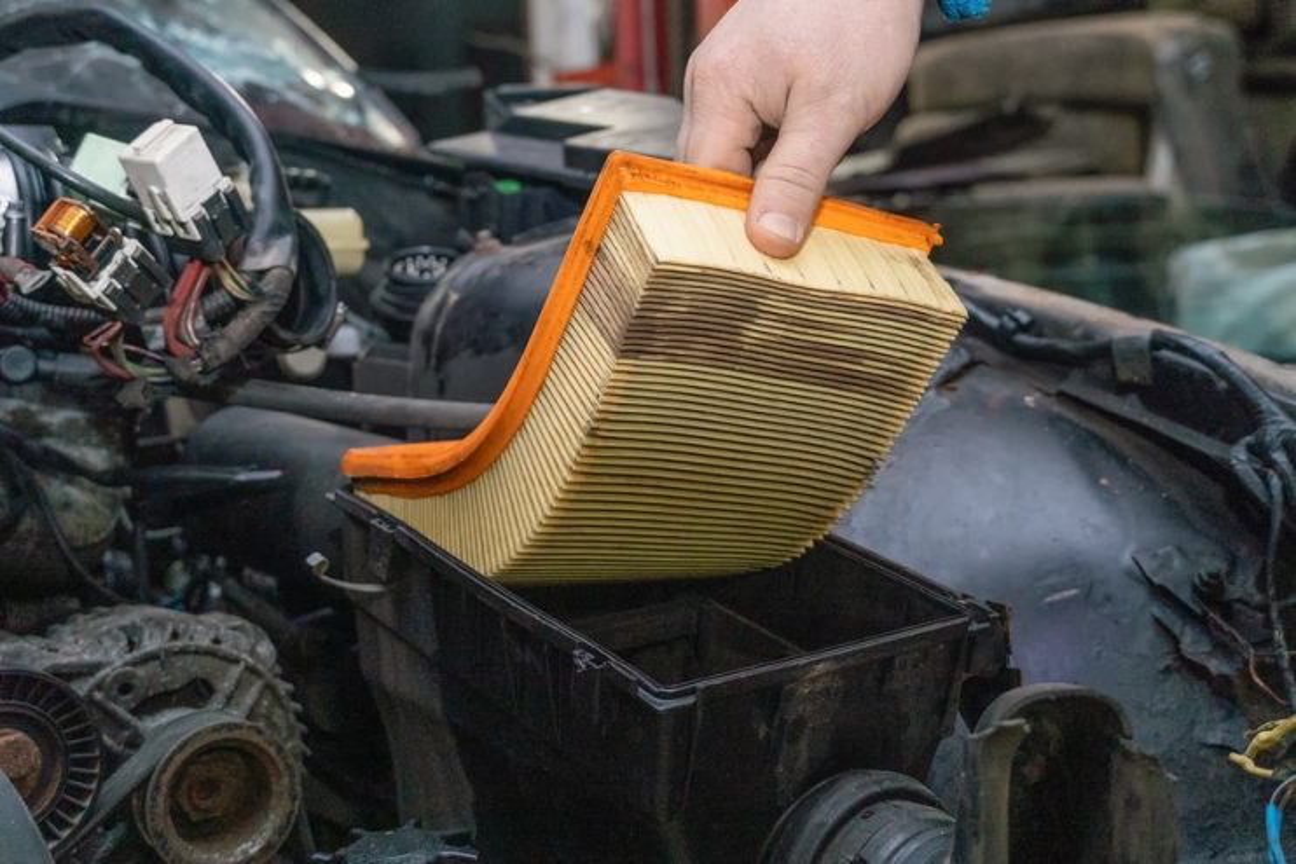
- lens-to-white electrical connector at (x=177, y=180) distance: 109.3 centimeters.
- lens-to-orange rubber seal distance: 98.6 centimeters.
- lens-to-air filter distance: 96.2 centimeters.
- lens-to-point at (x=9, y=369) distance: 112.4 centimeters.
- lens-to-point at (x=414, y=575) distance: 108.7 centimeters.
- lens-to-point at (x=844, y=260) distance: 99.4 centimeters.
